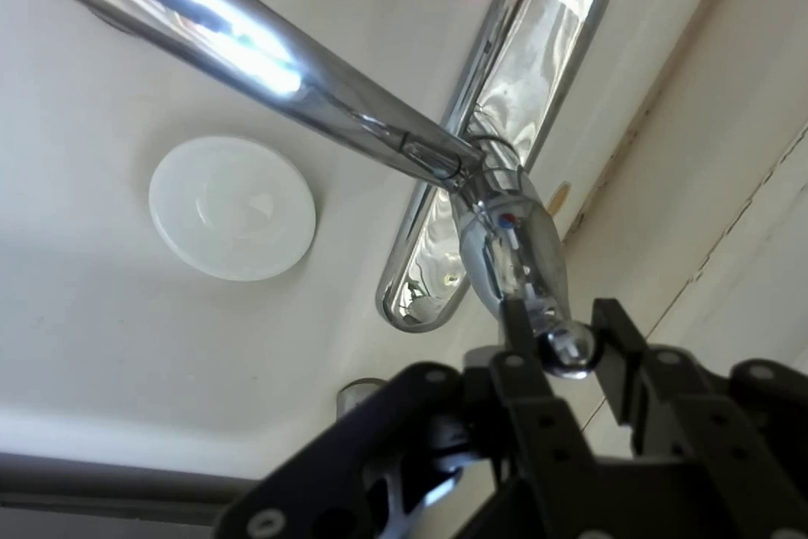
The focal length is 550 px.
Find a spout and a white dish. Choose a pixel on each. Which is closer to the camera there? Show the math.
Spout: pixel (301, 86), depth ~ 18.4 cm
White dish: pixel (233, 207), depth ~ 48.3 cm
Comparison: 18.4 < 48.3
Answer: spout
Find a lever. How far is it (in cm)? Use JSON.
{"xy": [512, 246], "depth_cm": 23.4}
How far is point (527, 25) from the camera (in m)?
0.282
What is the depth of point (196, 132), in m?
0.476
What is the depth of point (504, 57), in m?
0.290
